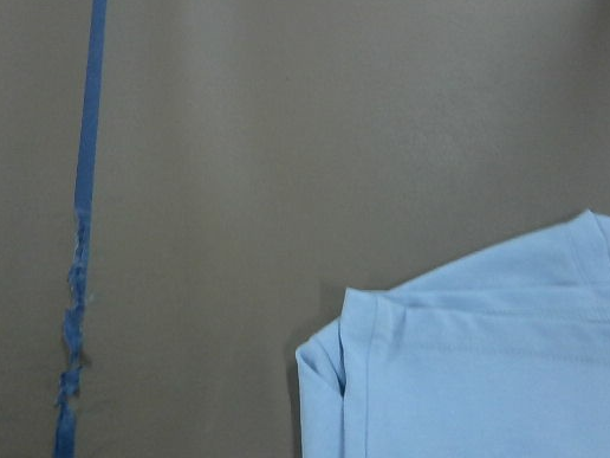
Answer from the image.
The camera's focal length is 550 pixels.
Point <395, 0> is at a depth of 38.1 cm.
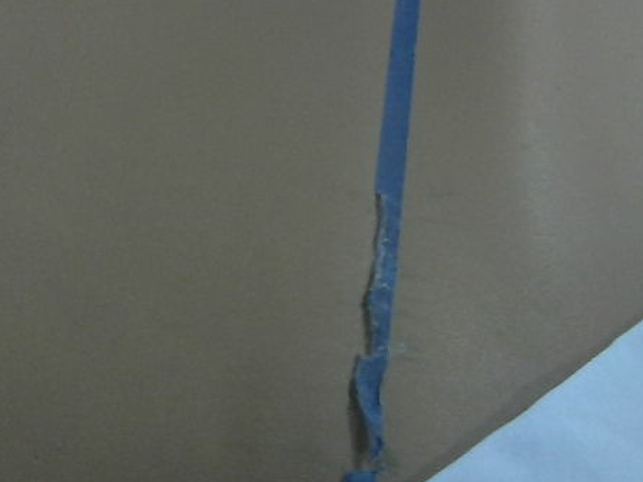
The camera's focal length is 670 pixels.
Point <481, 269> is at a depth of 21.6 cm.
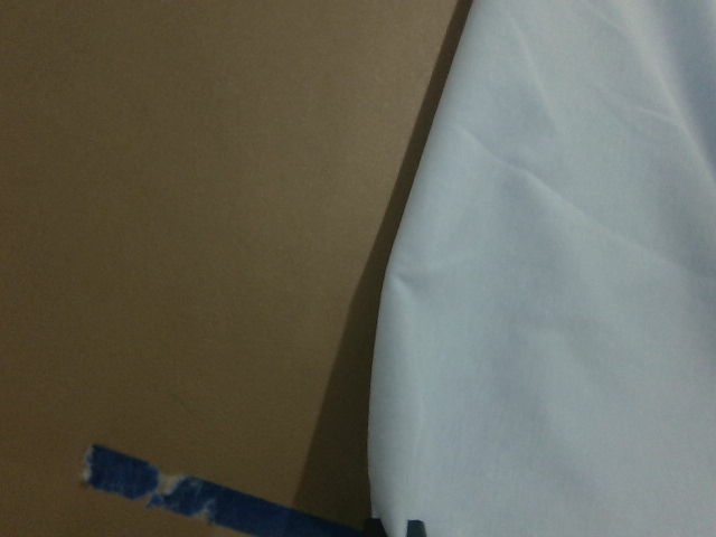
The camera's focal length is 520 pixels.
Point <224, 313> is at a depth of 15.1 cm.
